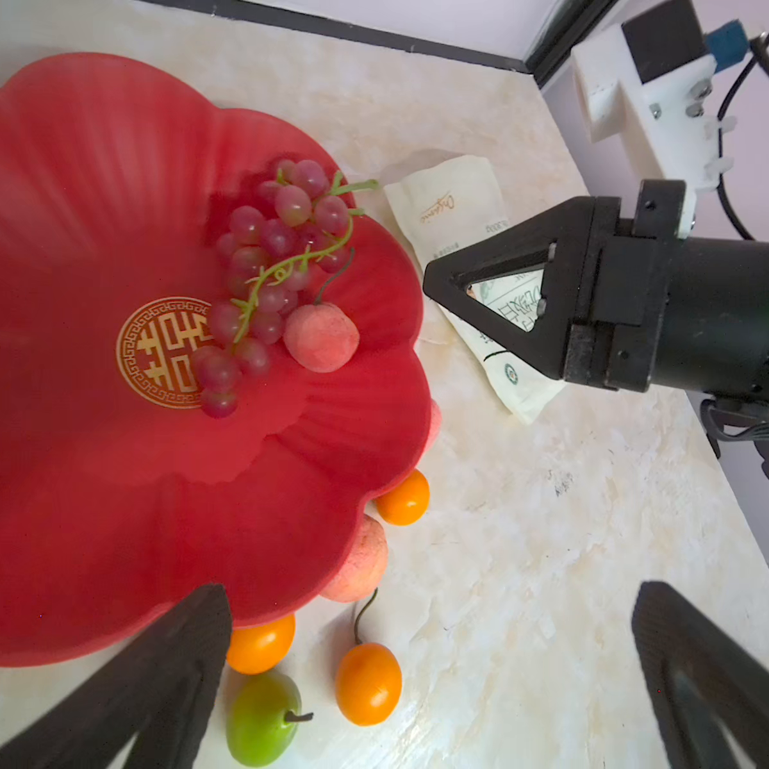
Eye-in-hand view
Input: Suppose a coordinate system puts the paper packet at (445, 206) at a lower x than the green apple at (265, 718). Toward which image side, right or left, does x increase?
(A) right (B) left
Output: B
Input: If an object sitting exactly at the photo's centre swapped places with the green apple at (265, 718), which way would the green apple at (265, 718) move, left or right?
(A) left (B) right
Output: B
Input: When rendering a z-buffer whose values increase with distance from the camera, which has the larger value, the paper packet at (445, 206) or the green apple at (265, 718)?
(A) the green apple (B) the paper packet
Output: B
Input: If depth is the z coordinate along the optical axis, pointing away from the lens, is the depth of the paper packet at (445, 206) higher than that of the green apple at (265, 718)?
(A) no (B) yes
Output: B
